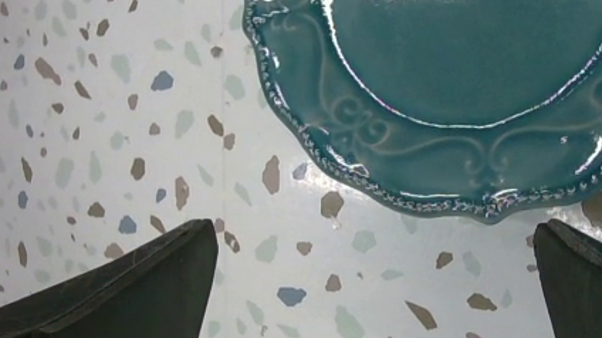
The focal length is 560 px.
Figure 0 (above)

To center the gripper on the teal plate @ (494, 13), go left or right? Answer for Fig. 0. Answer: Right
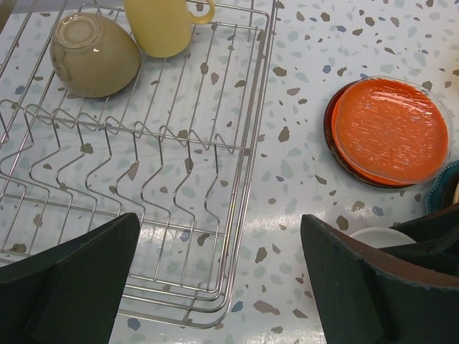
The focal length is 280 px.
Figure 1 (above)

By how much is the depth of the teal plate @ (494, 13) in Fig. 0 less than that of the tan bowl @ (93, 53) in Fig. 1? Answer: 4.3 inches
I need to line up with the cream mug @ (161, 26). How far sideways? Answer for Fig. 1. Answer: 3.1 inches left
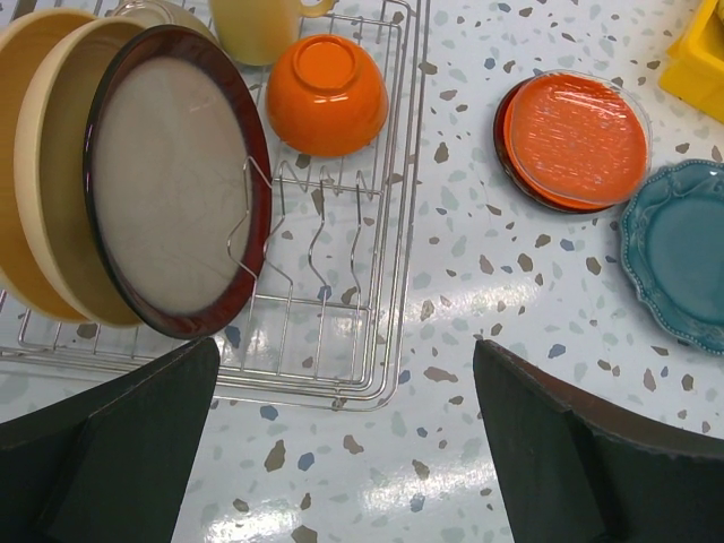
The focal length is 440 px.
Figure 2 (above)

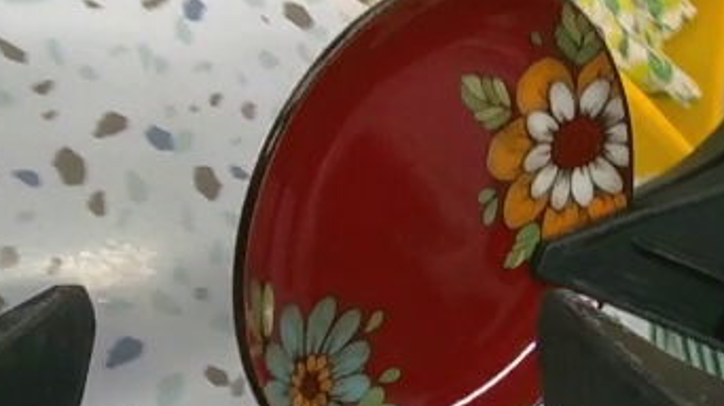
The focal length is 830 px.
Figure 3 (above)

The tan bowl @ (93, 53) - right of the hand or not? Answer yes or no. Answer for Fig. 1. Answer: No
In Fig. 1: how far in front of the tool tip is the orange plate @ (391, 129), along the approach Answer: Approx. 8.2 inches
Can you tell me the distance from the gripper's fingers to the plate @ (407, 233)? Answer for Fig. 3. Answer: Approx. 3.9 inches
